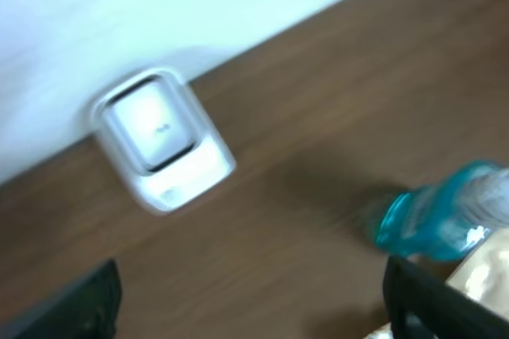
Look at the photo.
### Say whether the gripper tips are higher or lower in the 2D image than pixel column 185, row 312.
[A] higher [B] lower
[A]

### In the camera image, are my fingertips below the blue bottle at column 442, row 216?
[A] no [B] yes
[B]

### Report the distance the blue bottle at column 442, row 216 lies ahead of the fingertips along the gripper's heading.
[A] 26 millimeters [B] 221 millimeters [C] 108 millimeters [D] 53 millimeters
[C]

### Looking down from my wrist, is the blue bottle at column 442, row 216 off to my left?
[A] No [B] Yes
[A]

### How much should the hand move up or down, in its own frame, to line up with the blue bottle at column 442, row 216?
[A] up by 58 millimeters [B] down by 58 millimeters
[B]

